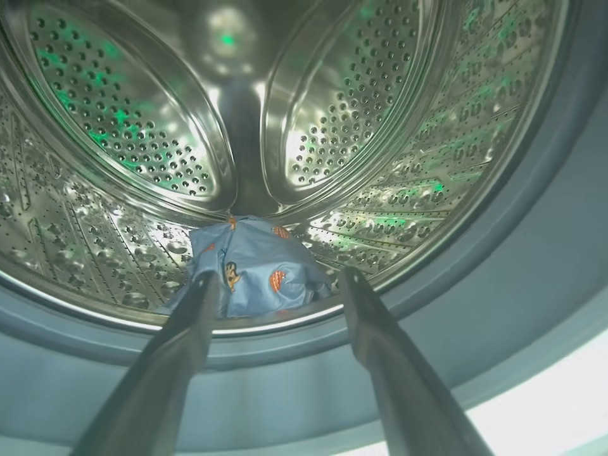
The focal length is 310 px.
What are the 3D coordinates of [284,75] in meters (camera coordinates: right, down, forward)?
(-0.022, -0.174, 0.350)

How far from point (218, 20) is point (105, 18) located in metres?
0.109

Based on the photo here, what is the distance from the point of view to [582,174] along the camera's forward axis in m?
0.113

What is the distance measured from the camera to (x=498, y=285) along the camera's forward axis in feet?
0.462

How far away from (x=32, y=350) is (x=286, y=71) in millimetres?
333

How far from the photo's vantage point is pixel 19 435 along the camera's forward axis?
11.6 centimetres

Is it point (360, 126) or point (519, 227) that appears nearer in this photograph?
point (519, 227)

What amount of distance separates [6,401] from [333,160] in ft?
1.193

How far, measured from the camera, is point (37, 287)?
0.158m

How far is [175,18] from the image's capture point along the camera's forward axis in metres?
0.299

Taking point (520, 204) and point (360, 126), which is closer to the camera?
point (520, 204)

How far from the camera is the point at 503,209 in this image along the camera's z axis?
14.2cm

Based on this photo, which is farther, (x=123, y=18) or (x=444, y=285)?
(x=123, y=18)

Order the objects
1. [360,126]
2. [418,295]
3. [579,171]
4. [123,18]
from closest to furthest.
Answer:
[579,171] < [418,295] < [123,18] < [360,126]

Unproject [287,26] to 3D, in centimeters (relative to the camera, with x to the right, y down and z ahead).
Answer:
(-1.8, -21.2, 32.0)

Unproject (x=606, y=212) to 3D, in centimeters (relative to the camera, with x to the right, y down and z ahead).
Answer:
(10.1, -0.5, 10.6)

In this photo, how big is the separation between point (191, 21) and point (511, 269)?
34.8 centimetres

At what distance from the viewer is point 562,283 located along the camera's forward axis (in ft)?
0.390

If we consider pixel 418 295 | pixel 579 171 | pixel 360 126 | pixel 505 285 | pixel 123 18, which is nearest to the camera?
pixel 579 171

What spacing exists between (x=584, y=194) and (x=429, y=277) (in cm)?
7.7

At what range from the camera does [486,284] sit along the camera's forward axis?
14.5cm

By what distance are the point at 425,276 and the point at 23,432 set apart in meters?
0.196

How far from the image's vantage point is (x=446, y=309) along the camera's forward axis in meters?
0.158
